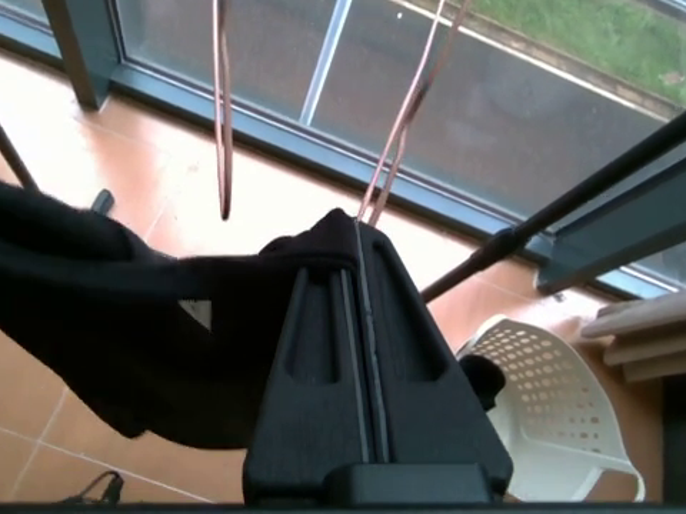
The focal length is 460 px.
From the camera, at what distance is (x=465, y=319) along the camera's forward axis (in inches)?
54.96

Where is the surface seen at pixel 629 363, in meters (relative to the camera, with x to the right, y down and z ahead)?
(0.854, 0.319, 1.431)

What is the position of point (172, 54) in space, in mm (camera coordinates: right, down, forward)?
(-484, -574, 1281)

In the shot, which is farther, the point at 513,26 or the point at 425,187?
the point at 425,187

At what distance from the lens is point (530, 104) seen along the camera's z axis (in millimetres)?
1129

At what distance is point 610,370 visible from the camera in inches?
58.23

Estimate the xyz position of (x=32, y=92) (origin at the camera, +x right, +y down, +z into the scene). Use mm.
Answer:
(-896, -477, 1270)

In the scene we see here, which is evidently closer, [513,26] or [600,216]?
[513,26]

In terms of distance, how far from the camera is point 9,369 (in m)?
1.018

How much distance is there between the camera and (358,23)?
1047 millimetres

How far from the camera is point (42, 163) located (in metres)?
1.205

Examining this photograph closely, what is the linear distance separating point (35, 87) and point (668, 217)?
1711 mm

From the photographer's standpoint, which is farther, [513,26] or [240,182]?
[240,182]

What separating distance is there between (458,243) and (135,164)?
997mm

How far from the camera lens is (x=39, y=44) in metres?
1.262

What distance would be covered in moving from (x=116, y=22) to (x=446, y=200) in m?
1.069

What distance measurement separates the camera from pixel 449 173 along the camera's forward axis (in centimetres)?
142.4

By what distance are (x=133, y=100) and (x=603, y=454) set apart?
4.986 ft

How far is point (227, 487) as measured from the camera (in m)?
1.053

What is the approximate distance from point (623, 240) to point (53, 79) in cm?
165.1

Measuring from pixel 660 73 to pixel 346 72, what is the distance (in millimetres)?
677
